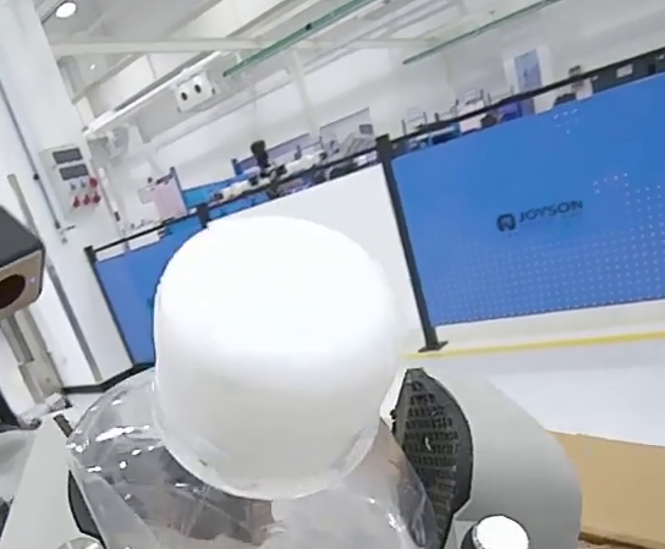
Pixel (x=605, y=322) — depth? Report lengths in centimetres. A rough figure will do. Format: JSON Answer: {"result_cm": 293}
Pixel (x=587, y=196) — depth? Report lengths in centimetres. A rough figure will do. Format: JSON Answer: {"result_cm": 284}
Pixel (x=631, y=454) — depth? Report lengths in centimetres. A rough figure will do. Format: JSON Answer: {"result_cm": 34}
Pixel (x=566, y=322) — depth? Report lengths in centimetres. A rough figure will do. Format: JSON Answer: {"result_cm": 302}
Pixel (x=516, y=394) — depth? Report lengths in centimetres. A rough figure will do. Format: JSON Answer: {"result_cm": 248}
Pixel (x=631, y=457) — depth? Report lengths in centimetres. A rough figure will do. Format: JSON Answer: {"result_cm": 34}
